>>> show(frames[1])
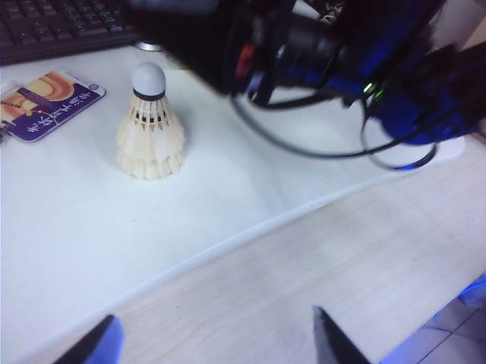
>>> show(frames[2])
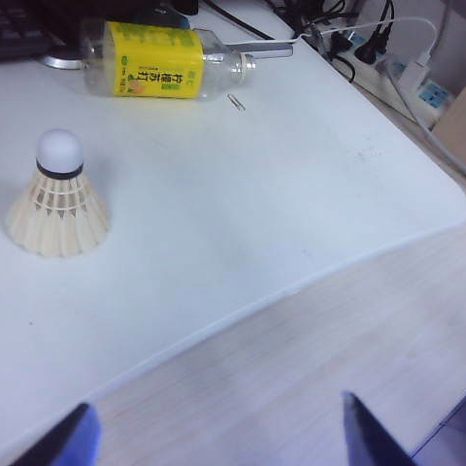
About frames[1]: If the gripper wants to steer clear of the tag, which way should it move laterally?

right

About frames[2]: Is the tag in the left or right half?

left

